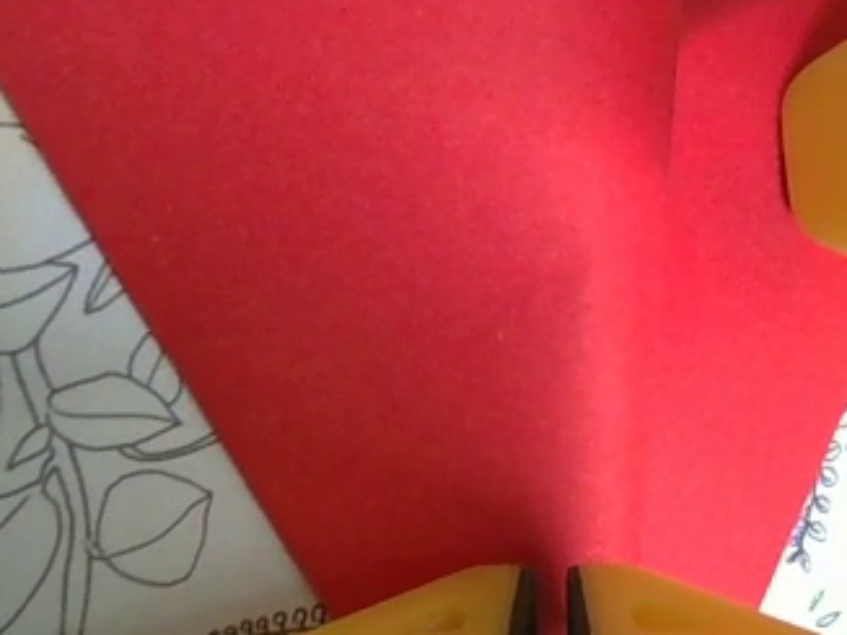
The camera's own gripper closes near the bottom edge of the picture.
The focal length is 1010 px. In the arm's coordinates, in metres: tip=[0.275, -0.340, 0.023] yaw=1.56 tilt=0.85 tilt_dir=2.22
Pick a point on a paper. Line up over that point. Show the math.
Paper: at (449, 81)
Spot straight below the gripper: (496, 586)
Offset right in the picture ≈ -0.013 m
Offset up in the picture ≈ 0.047 m
Picture right, in the arm's axes = (cos(yaw), sin(yaw)) = (cos(1.56), sin(1.56)) = (0.011, 1.000)
Picture up, in the arm's axes = (-sin(yaw), cos(yaw)) = (-1.000, 0.011)
Move = offset right · picture right + offset up · picture up = -0.013 · (0.011, 1.000) + 0.047 · (-1.000, 0.011) = (-0.047, -0.012) m
Target = tip + move = (0.275, -0.340) + (-0.047, -0.012) = (0.228, -0.352) m
Length of the move = √((-0.047)² + (-0.012)²) = 0.049 m
Lined up already (within 0.02 m)? 0.049 ≥ 0.02, so no
